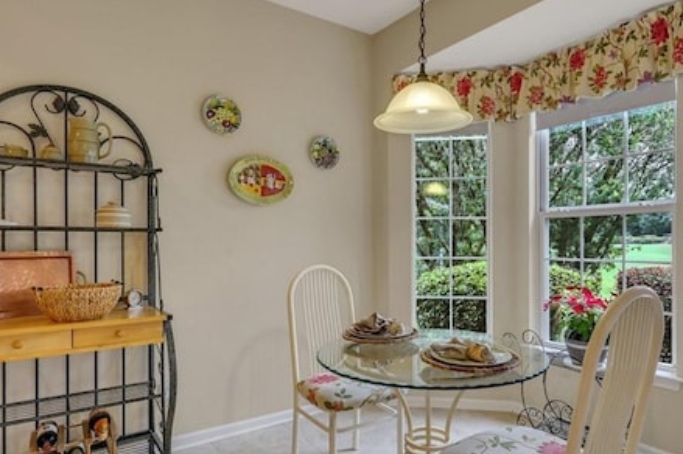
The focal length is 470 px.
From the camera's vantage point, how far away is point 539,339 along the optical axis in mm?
2955

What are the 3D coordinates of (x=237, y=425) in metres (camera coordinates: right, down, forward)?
(-0.62, 1.20, 2.83)

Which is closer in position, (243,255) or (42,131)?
(42,131)

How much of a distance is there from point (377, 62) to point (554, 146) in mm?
1388

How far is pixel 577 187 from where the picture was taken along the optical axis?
2864 millimetres

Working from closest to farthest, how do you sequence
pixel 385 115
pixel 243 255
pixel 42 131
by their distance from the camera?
pixel 385 115
pixel 42 131
pixel 243 255

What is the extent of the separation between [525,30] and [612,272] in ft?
4.87

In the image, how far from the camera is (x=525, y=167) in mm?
3061

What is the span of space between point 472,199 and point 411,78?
94 centimetres

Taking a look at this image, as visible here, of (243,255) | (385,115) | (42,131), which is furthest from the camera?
(243,255)

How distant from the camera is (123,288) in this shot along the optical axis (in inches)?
99.6

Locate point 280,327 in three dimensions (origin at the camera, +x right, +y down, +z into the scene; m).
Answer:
(-0.38, 0.65, 3.02)

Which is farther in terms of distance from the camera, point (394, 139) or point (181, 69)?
point (394, 139)

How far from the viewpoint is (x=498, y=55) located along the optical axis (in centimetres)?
292

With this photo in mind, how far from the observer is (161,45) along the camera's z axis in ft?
8.77

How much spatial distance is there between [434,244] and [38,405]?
2444mm

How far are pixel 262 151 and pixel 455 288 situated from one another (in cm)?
162

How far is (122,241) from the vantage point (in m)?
2.54

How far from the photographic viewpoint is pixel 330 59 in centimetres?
327

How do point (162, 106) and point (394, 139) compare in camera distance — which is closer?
point (162, 106)

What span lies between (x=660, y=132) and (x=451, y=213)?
4.41 feet

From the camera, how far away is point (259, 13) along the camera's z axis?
9.79 ft

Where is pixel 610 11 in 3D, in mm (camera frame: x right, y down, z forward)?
(1386, -1104, 2349)
